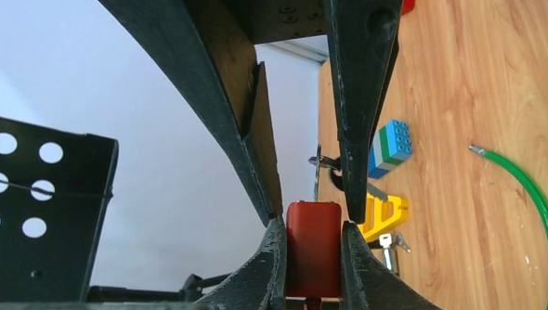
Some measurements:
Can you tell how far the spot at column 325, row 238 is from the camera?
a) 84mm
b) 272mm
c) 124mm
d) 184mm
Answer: c)
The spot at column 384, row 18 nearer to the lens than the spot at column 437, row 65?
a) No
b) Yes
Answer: b)
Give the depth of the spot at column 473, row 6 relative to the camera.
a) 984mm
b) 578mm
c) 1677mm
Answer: b)
